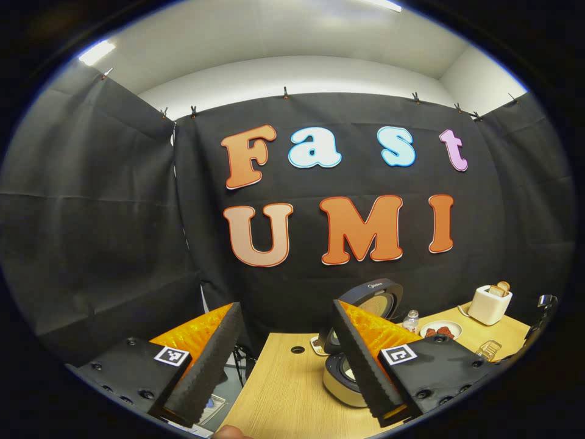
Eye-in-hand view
* **depth to the spot at pixel <222, 271> (cm):** 88.2
* **depth to the spot at pixel <437, 180> (cm):** 71.8
* **depth to the spot at pixel <182, 210> (cm):** 85.2
* **depth to the spot at pixel <443, 193> (cm):** 71.5
* **depth to the spot at pixel <184, 185> (cm):** 85.4
* **depth to the spot at pixel <308, 341> (cm):** 69.5
